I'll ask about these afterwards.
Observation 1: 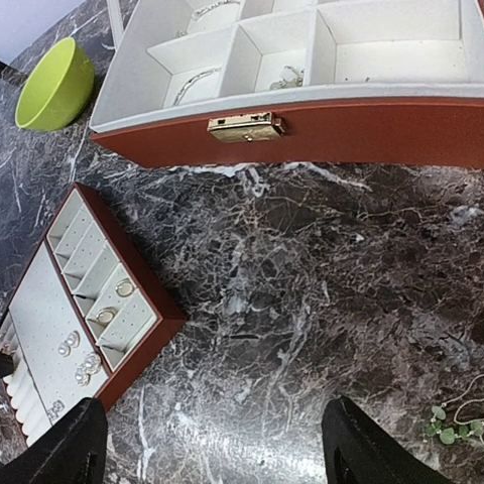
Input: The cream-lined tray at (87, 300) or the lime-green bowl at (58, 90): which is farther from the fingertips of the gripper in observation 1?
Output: the lime-green bowl
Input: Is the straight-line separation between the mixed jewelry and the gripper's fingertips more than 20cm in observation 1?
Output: no
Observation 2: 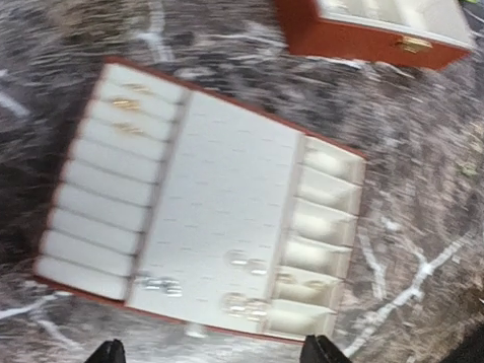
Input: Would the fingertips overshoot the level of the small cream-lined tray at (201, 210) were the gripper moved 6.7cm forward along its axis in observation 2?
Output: no
